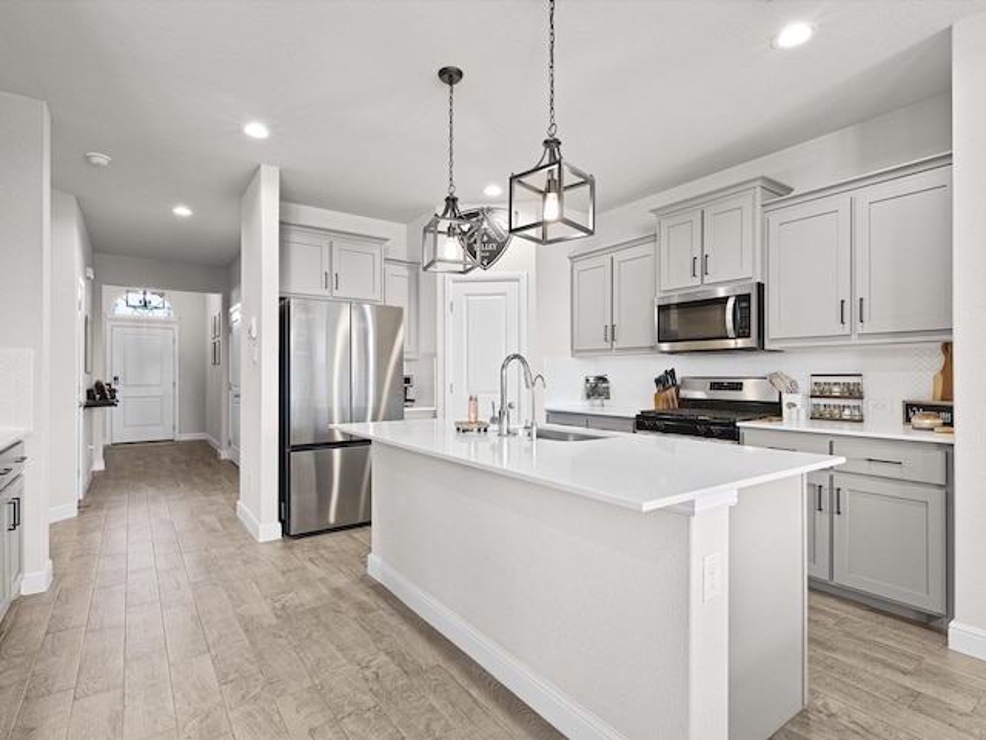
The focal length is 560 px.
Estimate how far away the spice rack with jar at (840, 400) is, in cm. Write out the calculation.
Endpoints: (808, 398), (864, 398)
Physical span ~ 33.9 cm
Apparent span = 864 - 808 = 56 px
Depth = focal length * physical span / apparent span = 560 * 33.9 / 56 = 339.0 cm
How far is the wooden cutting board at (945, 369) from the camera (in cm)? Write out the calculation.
Endpoints: (943, 342), (943, 401)
Physical span ~ 30.9 cm
Apparent span = 401 - 342 = 59 px
Depth = focal length * physical span / apparent span = 560 * 30.9 / 59 = 293.3 cm
